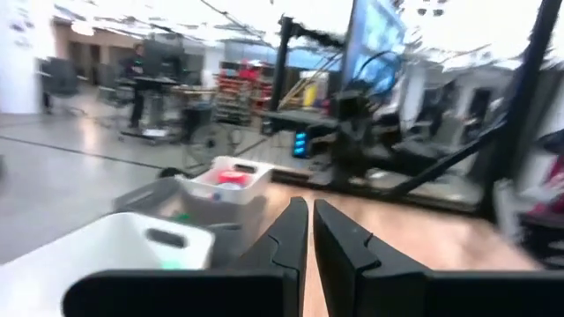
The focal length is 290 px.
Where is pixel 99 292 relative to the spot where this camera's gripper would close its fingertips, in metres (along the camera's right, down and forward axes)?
(-0.034, -0.002, -0.074)

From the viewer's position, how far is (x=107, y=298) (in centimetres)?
3.6

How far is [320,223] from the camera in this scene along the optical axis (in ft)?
0.297

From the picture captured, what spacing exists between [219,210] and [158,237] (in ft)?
0.426

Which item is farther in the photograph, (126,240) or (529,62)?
(529,62)

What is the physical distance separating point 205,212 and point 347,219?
18.53 inches

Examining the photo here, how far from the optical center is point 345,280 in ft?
0.222

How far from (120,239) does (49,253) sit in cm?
9.4

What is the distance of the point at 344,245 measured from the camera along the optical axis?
7.0cm

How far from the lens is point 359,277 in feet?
0.194

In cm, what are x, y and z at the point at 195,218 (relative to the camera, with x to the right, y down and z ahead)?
(-16.4, 10.6, 52.1)

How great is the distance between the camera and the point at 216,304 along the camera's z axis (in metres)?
0.036

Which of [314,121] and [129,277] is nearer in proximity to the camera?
[129,277]

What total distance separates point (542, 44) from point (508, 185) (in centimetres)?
31.0

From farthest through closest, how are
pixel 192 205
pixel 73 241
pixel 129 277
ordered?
pixel 192 205 → pixel 73 241 → pixel 129 277

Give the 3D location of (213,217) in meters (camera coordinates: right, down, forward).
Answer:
(-0.128, 0.103, 0.516)

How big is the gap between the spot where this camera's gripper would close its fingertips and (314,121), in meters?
0.494

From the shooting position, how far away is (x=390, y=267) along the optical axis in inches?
2.30

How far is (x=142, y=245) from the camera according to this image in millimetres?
405

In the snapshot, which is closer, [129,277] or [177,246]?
[129,277]

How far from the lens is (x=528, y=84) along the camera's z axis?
2.034ft

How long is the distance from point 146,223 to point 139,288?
0.410 m

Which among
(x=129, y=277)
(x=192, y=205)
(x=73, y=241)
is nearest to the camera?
(x=129, y=277)

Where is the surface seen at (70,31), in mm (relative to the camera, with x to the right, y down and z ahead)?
(-3105, -1889, 4099)

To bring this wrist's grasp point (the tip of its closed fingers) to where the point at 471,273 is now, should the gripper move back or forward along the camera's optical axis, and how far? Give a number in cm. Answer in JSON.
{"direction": "back", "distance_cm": 7.4}

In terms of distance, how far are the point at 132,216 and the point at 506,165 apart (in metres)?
0.791

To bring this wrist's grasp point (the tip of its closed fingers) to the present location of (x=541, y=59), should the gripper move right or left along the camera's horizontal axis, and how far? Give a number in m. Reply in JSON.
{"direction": "right", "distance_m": 0.536}
